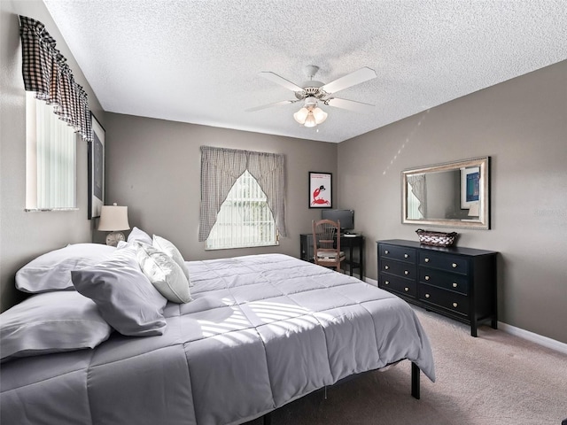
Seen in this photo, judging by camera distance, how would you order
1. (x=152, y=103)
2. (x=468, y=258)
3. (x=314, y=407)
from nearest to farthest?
(x=314, y=407) < (x=468, y=258) < (x=152, y=103)

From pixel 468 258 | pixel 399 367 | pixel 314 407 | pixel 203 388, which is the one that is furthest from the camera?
pixel 468 258

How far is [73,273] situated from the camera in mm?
1189

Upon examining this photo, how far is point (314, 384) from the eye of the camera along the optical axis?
4.63ft

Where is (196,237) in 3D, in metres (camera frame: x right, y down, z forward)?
(-1.36, 0.39, 4.21)

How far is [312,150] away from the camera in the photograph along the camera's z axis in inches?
203

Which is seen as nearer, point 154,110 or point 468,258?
point 468,258

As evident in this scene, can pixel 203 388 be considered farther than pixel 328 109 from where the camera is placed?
No

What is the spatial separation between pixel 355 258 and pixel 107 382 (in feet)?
14.4

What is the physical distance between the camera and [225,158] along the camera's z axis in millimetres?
4391

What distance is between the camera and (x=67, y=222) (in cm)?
217

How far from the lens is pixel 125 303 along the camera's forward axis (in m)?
1.26

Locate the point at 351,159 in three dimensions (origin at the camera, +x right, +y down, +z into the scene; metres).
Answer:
(1.27, -0.99, 5.05)

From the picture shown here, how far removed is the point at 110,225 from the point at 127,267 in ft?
6.63

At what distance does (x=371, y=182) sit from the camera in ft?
15.1

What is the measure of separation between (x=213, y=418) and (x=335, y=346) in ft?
2.26

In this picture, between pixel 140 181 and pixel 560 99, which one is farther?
pixel 140 181

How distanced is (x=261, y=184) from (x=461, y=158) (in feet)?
9.53

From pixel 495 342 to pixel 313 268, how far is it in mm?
1914

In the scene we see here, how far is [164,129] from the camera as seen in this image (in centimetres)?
398

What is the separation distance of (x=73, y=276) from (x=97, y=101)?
294 centimetres

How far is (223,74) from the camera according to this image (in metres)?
2.66

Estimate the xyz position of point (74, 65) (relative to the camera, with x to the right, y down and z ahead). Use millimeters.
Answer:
(-1837, -1291, 2377)
